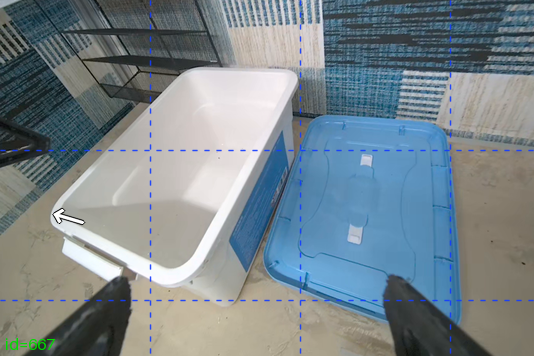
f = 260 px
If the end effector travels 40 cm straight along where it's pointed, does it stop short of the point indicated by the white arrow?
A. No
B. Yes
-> A
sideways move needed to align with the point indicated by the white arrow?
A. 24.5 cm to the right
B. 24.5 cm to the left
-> B
